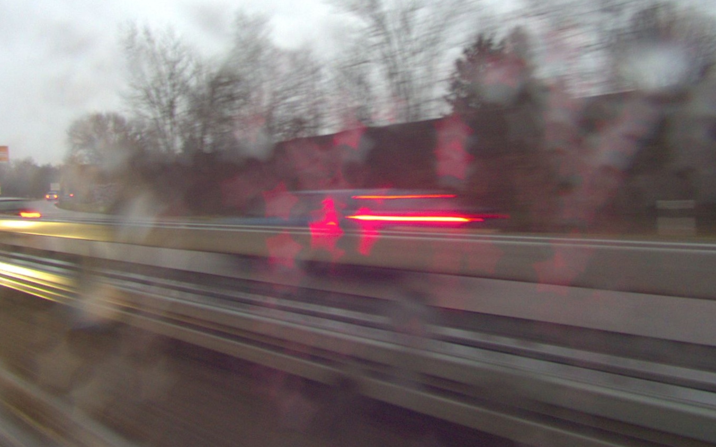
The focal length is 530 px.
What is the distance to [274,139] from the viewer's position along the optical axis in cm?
3131

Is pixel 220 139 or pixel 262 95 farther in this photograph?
pixel 220 139

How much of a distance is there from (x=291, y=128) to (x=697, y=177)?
25226 mm

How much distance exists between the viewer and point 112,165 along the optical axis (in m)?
69.1

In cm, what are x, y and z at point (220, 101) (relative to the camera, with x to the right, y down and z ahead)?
(-1019, -876, 3783)

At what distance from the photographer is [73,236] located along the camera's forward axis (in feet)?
17.8

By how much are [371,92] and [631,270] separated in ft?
77.1

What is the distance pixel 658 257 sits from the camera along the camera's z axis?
7.05 ft

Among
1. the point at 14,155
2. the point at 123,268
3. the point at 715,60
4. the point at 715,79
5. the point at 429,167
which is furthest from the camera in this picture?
the point at 14,155

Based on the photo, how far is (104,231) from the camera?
495 centimetres

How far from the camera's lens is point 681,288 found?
2103 millimetres

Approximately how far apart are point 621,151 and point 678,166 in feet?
11.9

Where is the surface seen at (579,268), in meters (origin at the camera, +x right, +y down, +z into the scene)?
(0.93, 0.18, 2.31)

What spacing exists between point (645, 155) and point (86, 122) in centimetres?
6927

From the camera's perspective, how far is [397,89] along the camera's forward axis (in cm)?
2716

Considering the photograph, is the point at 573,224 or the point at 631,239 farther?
the point at 573,224

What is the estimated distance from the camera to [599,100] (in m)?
23.2

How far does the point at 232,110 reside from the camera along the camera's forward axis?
33.1m

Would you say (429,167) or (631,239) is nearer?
(631,239)

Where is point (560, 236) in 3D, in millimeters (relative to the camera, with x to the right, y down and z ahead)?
(943, 56, 2559)

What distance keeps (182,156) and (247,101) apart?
9.37m

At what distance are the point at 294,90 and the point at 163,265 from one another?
23.9 m

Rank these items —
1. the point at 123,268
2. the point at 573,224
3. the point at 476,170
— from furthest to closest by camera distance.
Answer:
the point at 476,170 → the point at 123,268 → the point at 573,224
